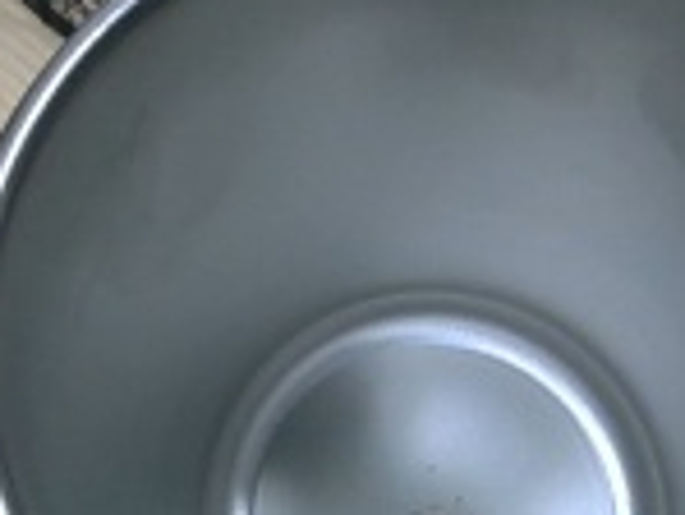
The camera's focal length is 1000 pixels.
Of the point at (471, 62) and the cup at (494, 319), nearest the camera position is the point at (471, 62).
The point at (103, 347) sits 9.8cm from the camera.
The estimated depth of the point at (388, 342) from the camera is 13.0cm.
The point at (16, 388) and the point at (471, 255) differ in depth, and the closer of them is the point at (16, 388).
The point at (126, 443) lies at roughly 10.1cm from the camera.
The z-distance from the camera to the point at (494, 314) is 12.9cm.
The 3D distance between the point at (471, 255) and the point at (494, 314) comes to 0.9cm.
